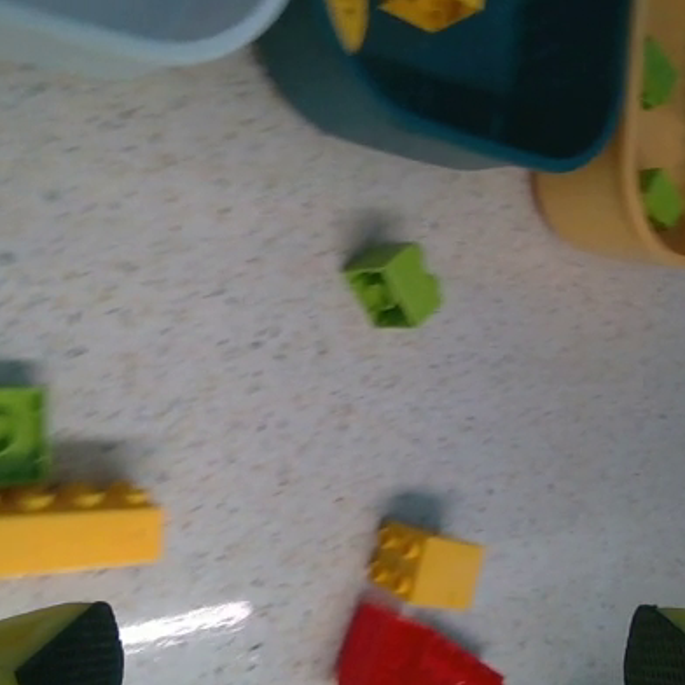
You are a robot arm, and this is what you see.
Query: Pushing a blind up over this picture from the bottom, which disappears first: the long yellow brick at (53, 532) or the red brick at (427, 670)?
Result: the red brick
Query: Which side of the small yellow brick at (427, 561), left or right, should a spoon go if it must sit between the small yellow brick at (427, 561) and the long yellow brick at (53, 532) in the picture?
Result: left
Query: If this photo were placed immediately to the right of another photo, would the long yellow brick at (53, 532) be closer to the join than to this photo's outer edge?
Result: yes
Query: If the two objects were slid sideways until they lined up along the camera's line of sight, which would block the other from view, the long yellow brick at (53, 532) or the red brick at (427, 670)?
Result: the long yellow brick
